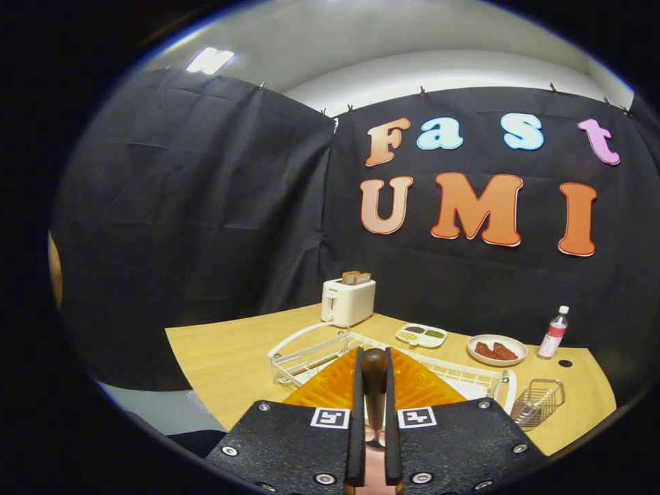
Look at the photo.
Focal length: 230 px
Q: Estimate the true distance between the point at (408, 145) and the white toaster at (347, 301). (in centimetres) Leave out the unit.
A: 84.9
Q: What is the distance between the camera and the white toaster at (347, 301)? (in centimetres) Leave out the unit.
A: 68.7
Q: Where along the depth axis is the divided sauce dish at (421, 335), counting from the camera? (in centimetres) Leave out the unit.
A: 61.8
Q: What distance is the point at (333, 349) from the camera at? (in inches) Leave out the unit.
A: 20.4
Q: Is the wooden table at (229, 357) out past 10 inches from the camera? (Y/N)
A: Y
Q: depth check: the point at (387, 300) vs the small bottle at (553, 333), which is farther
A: point at (387, 300)
